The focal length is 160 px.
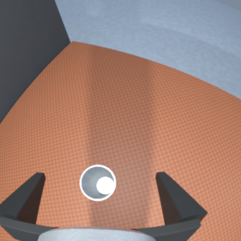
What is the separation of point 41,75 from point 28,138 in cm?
28.6

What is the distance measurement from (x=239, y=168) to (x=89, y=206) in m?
0.444

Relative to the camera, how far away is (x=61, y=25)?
1.989ft

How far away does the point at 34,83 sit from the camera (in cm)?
57.3

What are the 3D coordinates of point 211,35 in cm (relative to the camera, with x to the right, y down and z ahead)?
(141.4, -127.8, 187.8)

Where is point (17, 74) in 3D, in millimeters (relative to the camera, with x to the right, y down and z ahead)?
(-414, -187, 520)

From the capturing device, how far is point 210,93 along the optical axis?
0.490m

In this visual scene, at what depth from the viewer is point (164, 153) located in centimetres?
41.3

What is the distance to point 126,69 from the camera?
1.837 ft

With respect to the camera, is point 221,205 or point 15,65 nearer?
point 221,205

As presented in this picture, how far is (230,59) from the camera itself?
5.336 ft

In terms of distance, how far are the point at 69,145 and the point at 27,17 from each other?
50.9 cm

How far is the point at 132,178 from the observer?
389mm

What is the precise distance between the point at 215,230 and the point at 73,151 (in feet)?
1.527

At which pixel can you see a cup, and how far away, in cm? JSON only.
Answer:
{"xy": [98, 182], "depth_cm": 38.5}

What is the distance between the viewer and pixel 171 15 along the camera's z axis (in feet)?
7.064

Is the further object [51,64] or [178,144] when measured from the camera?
[51,64]
